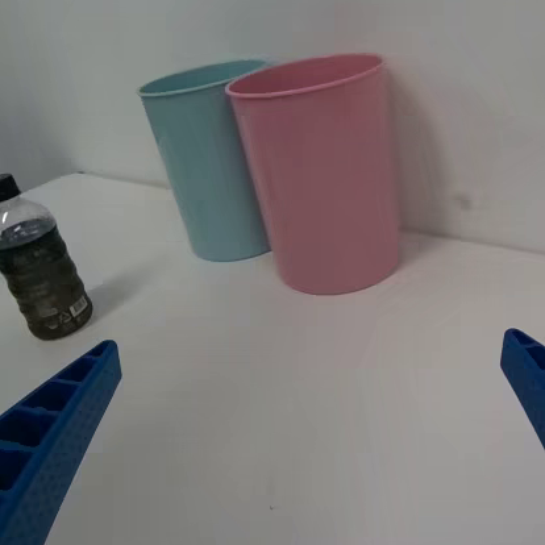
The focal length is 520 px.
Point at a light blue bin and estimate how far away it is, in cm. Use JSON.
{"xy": [202, 162], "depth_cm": 58.6}
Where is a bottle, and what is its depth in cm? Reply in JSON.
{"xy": [42, 274], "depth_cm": 52.8}
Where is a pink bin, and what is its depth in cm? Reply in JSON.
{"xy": [320, 175], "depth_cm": 48.6}
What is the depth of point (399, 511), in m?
0.319
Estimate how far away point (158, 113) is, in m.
0.572
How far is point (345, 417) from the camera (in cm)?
39.4
